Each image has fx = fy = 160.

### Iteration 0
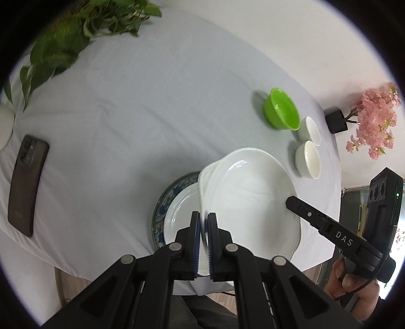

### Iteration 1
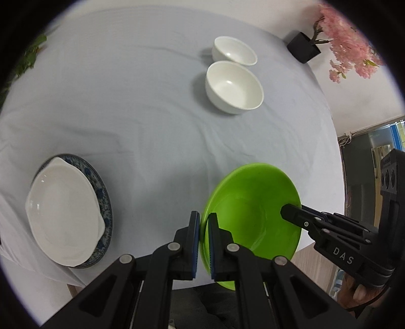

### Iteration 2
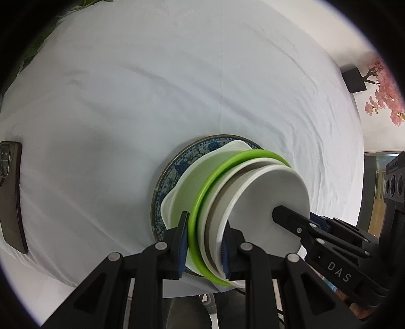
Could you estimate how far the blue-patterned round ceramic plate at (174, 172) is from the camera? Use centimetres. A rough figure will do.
15 cm
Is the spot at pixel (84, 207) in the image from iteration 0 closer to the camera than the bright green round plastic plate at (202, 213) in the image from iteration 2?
no
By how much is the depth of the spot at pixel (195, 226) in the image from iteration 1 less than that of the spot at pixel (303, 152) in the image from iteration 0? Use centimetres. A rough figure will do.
24 cm
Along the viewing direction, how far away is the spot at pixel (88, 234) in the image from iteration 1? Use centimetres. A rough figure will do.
17 cm
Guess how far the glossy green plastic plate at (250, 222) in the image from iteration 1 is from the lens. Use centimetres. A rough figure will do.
17 cm
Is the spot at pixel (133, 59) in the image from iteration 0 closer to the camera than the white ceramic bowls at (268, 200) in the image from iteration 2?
no
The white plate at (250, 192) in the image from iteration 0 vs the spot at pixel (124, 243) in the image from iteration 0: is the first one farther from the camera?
no
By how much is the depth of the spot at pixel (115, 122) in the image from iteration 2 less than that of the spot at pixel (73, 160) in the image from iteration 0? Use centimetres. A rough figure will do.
3 cm
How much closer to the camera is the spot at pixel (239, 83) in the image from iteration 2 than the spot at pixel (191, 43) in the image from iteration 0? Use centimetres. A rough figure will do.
11 cm
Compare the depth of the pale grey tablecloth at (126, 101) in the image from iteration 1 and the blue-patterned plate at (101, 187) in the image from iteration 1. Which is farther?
the pale grey tablecloth
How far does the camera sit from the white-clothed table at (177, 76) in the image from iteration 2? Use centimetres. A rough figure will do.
16 cm
